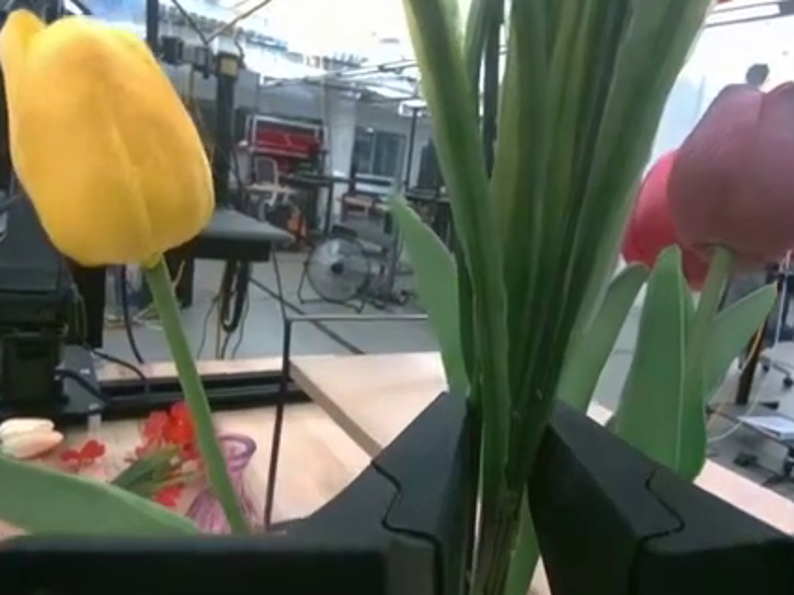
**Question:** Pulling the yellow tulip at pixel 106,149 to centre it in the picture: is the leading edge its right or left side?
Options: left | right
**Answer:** right

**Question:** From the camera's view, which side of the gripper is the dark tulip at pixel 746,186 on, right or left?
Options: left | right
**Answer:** right

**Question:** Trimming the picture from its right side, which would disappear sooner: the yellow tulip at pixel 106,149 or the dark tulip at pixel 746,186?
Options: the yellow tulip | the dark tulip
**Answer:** the dark tulip

